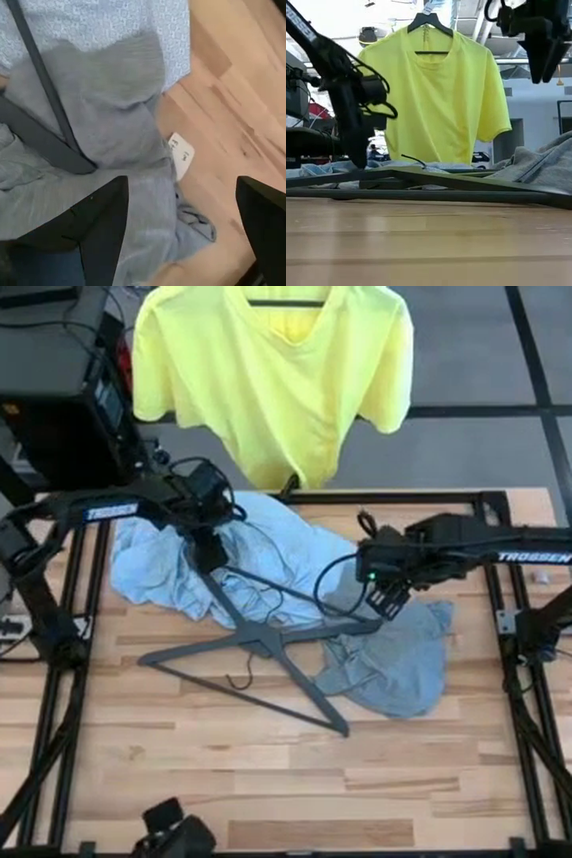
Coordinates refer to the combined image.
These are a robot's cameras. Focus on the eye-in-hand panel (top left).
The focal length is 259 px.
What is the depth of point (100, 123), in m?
0.25
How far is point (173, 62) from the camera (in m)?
0.29
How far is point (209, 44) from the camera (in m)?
0.31
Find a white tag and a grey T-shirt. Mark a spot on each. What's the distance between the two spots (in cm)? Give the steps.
White tag: pixel (180, 155), depth ≈ 29.9 cm
Grey T-shirt: pixel (68, 198), depth ≈ 23.0 cm
Gap across the image ≈ 11.1 cm
Depth gap = 29.9 - 23.0 = 6.9 cm
Straight-line distance = √(gap across the image² + depth gap²) = √(11.1² + 6.9²) = 13.1 cm
